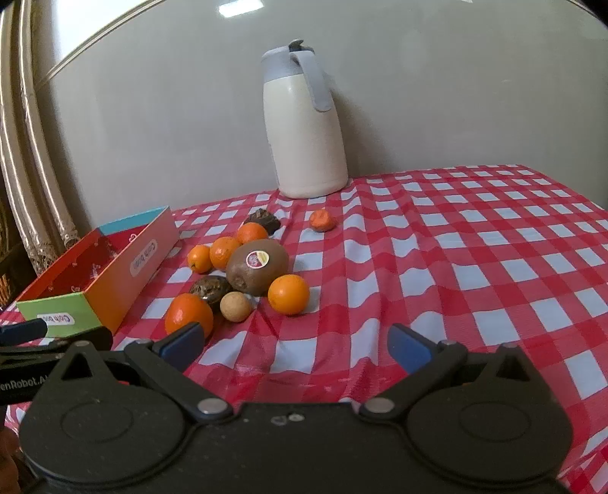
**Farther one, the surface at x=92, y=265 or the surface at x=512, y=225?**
The surface at x=92, y=265.

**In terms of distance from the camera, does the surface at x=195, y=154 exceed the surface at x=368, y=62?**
yep

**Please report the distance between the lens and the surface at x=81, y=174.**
Around 603 mm.

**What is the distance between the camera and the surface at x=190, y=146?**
About 552 mm from the camera.

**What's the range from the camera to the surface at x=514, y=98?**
404 mm, roughly.

